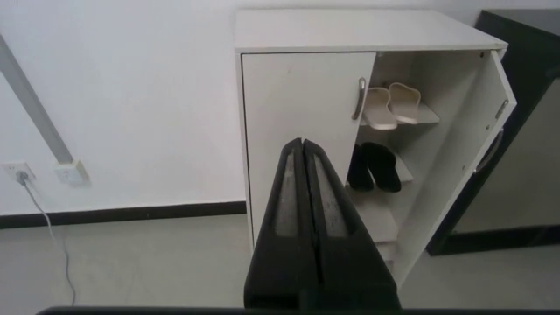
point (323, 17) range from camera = 63 centimetres
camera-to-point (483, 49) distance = 55 centimetres
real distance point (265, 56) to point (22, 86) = 68 centimetres
